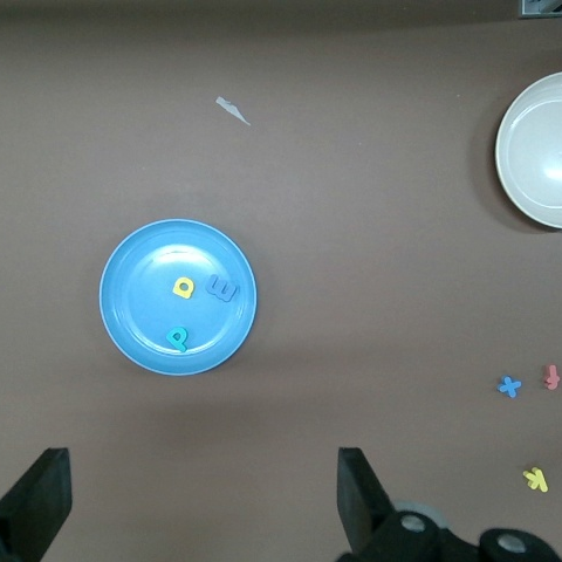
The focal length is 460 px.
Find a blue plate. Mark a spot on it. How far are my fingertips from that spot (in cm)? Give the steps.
Where the fingertips would meet: pixel (205, 457), depth ≈ 16.4 cm
Blue plate: pixel (143, 316), depth ≈ 58.6 cm
Forward = object depth - fingertip depth = 58.6 - 16.4 = 42.2 cm
Right of the fingertips ≈ -10.7 cm
Down from the fingertips ≈ -2.3 cm
Total distance = √(forward² + right² + down²) = √(42.2² + (-10.7)² + (-2.3)²) = 43.6 cm
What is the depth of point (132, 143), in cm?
58.1
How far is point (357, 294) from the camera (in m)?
0.60
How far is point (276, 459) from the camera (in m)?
0.61
